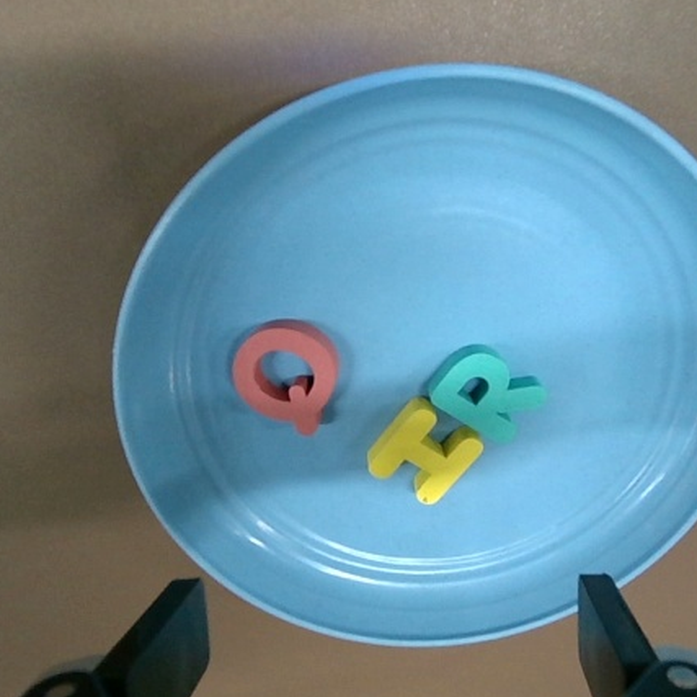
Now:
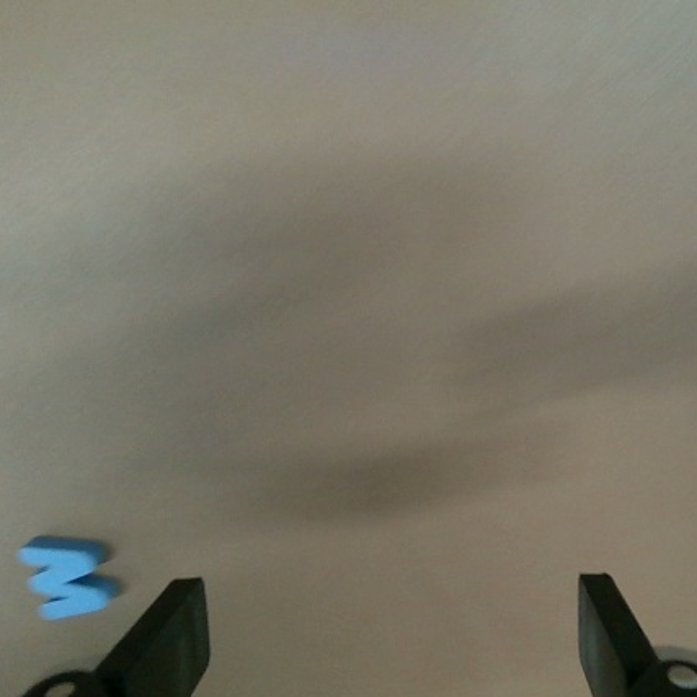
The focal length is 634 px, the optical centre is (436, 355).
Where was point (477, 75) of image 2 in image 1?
out of view
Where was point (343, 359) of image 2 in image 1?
out of view
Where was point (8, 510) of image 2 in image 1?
out of view
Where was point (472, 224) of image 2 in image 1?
out of view
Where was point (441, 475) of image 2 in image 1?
out of view
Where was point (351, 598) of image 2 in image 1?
out of view
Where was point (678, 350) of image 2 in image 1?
out of view
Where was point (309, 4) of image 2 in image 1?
out of view
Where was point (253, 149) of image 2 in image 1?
out of view
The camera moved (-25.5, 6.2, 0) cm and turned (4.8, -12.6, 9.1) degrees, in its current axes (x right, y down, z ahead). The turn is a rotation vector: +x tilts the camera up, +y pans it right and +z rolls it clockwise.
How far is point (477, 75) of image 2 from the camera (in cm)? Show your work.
In image 1: out of view, so can't triangulate
Estimated depth ≈ 20.3 cm
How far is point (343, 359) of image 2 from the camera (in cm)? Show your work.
In image 1: out of view, so can't triangulate
Estimated depth ≈ 23.7 cm
